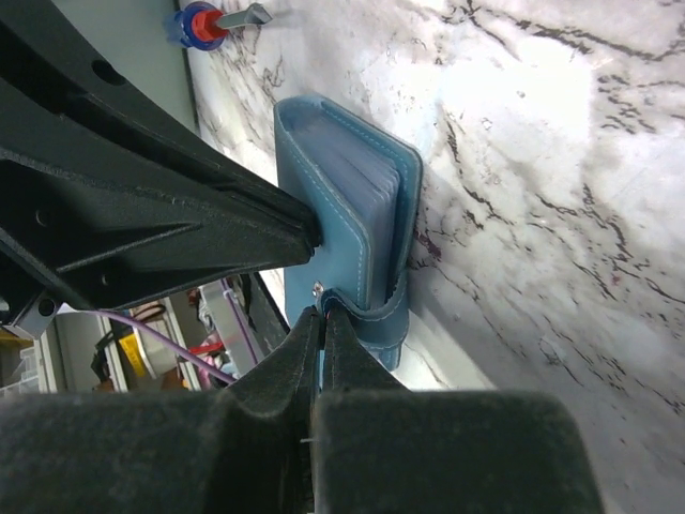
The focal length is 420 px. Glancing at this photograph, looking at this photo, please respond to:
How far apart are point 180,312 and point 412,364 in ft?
8.479

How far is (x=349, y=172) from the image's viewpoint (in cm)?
13.5

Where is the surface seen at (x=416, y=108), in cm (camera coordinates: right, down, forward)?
(2.0, -4.2, 11.7)

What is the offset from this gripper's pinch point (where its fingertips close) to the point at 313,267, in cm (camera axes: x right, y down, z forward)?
(-0.7, -1.7, 1.1)

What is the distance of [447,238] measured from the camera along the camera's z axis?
125mm

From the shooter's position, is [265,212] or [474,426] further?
[265,212]

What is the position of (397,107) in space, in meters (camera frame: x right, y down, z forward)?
(0.015, -0.045, 0.124)

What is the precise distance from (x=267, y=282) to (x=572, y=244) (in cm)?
29.7

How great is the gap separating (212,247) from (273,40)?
0.107 meters

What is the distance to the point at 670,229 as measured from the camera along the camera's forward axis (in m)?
0.071

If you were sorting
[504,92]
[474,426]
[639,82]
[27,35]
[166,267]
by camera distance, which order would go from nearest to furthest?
[474,426], [639,82], [504,92], [27,35], [166,267]

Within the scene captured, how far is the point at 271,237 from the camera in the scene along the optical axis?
0.130 metres

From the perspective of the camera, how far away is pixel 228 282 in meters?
0.505

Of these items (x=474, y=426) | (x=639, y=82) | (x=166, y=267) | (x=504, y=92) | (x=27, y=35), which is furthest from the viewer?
(x=166, y=267)

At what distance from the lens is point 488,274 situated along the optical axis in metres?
0.114

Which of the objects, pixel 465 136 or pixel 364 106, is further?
pixel 364 106

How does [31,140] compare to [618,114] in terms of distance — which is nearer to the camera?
[618,114]

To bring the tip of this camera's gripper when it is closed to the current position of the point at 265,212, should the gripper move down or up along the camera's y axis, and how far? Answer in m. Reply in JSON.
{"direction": "up", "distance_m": 0.035}

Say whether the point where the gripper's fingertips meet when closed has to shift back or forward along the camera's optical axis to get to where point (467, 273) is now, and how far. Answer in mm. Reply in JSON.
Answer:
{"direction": "back", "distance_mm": 26}

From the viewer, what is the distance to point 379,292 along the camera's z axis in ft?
0.455

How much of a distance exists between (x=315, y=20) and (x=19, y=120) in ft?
0.320

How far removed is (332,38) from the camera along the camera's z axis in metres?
0.142

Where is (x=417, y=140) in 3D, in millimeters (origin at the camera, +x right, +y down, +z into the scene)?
(21, -35, 122)

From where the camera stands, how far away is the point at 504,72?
88mm

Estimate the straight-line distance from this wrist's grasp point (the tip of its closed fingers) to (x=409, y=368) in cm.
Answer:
5.1

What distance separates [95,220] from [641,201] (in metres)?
0.140

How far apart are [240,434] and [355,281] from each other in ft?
0.303
